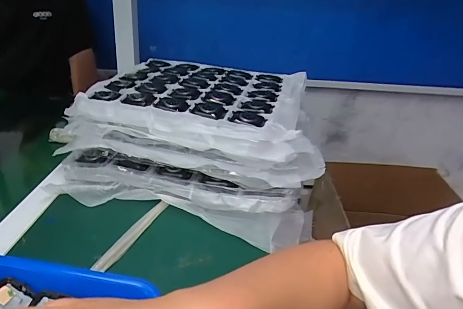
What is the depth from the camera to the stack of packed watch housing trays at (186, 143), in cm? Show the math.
Edge pixels: (49, 139), (323, 167)
Real size across the view ≈ 42.4 cm
Size in the image = √((323 - 49)² + (167 - 139)²) = 275 px
Focal length ≈ 350 px
Distance from the camera = focal length · real size / size in the image = 350 · 42.4 / 275 = 54.0 cm
